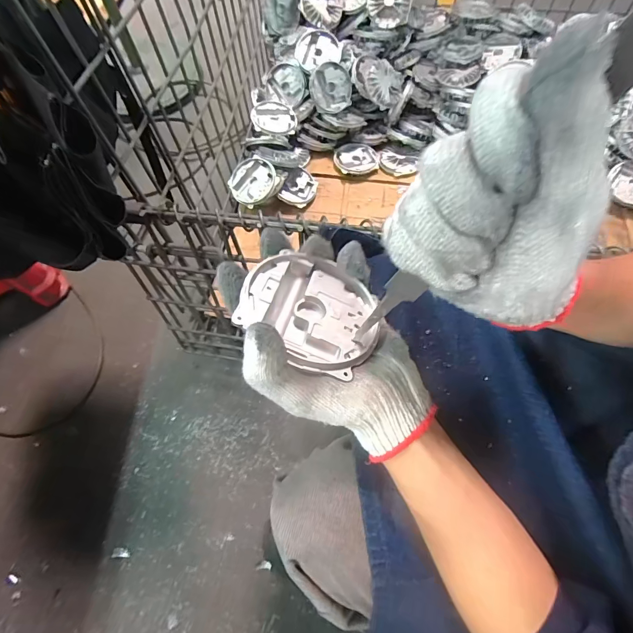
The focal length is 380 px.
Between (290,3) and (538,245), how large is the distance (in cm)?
117.6

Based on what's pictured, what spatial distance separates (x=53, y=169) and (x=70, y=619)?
805 mm

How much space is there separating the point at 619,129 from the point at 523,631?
1.016 meters

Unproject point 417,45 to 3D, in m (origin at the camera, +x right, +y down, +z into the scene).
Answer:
(0.274, -0.734, 1.021)

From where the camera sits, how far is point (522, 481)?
1.113ft

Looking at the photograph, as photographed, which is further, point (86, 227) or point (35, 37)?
point (35, 37)

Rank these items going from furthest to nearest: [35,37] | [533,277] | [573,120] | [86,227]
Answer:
[35,37]
[86,227]
[533,277]
[573,120]

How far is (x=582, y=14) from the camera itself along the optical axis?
1000 mm

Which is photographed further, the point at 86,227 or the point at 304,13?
the point at 304,13

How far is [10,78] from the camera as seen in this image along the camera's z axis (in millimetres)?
353

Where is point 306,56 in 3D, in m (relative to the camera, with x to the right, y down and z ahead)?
(-0.026, -0.662, 0.960)

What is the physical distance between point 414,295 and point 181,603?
0.752 m

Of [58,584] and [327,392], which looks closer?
[327,392]

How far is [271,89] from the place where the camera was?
1009 millimetres

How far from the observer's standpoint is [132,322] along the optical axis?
0.920 metres

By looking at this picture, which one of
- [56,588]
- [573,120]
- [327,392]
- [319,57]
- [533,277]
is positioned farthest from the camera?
[319,57]

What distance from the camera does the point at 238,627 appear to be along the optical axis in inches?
26.20

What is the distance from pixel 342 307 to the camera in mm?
303

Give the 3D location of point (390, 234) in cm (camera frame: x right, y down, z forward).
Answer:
(4.1, -4.6, 21.1)

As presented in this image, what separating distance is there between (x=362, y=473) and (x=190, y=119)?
679mm

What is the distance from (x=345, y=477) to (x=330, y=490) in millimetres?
16

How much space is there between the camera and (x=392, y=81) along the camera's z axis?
945 mm

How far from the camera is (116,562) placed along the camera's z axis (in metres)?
0.707
